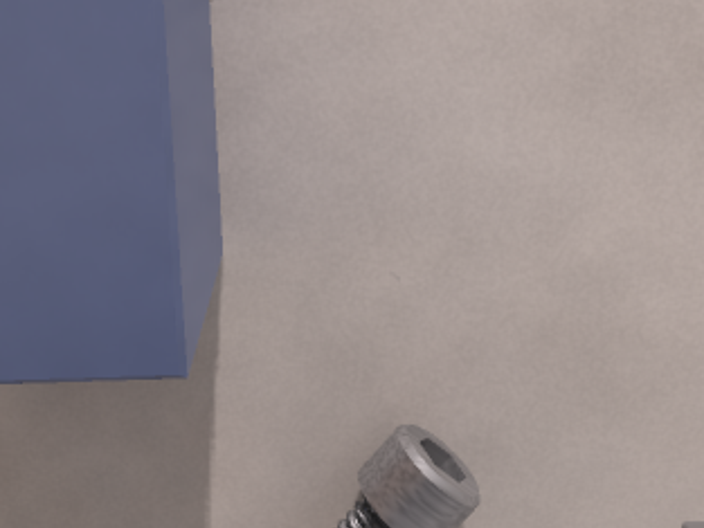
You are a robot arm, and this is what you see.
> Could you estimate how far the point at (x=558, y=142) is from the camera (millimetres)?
134 millimetres
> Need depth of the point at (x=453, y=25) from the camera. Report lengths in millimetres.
129 millimetres
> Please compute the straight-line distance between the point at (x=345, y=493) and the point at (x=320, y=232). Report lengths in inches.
1.6 inches
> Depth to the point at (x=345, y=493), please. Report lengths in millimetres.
150 millimetres
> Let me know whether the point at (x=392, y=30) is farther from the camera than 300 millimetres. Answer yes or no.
No
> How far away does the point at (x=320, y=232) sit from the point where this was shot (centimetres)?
13.7 centimetres
